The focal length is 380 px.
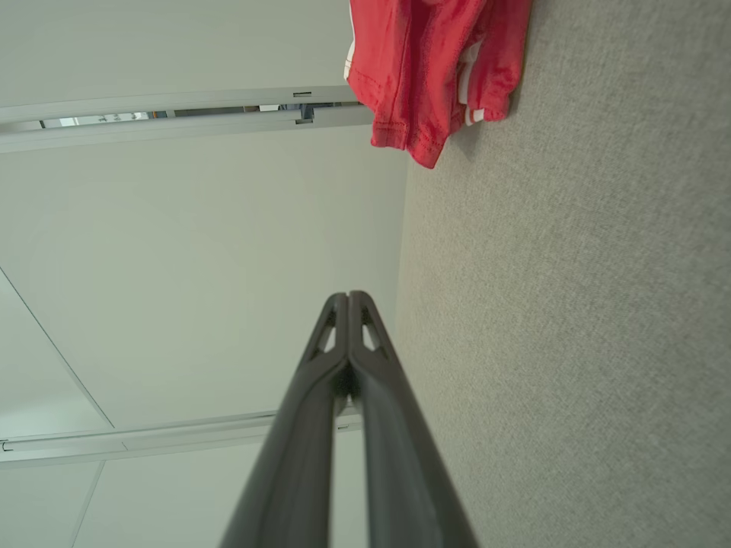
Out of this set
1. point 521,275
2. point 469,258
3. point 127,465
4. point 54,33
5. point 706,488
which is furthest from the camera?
point 127,465

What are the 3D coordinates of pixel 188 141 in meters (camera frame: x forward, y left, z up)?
(0.678, 0.330, 0.249)

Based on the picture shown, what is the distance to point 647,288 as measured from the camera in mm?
152

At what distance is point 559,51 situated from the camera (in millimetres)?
179

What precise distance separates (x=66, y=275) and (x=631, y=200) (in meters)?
0.97

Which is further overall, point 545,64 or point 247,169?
point 247,169

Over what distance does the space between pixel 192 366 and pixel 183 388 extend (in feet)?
0.28

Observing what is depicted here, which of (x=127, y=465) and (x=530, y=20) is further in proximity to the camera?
(x=127, y=465)

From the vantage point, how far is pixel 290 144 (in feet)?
2.35

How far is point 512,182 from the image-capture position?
22.6 centimetres

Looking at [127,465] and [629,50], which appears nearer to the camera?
[629,50]

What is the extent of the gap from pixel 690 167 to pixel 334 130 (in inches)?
26.02

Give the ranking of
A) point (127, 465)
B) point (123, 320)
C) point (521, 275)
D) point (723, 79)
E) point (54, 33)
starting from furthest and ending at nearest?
point (127, 465) → point (123, 320) → point (54, 33) → point (521, 275) → point (723, 79)

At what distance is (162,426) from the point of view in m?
1.05

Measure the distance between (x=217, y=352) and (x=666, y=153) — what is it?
0.99 metres

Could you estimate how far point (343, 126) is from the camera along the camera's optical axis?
2.382 feet

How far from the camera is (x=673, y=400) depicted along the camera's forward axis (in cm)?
14.9

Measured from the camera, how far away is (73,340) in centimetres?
84.5

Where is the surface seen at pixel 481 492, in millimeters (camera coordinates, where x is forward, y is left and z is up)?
(311, -94, -177)

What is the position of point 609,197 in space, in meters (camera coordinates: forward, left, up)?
(0.163, -0.101, 0.032)

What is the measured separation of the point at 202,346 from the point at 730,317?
984mm

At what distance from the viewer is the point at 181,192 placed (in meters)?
0.72

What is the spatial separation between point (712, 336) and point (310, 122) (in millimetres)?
686
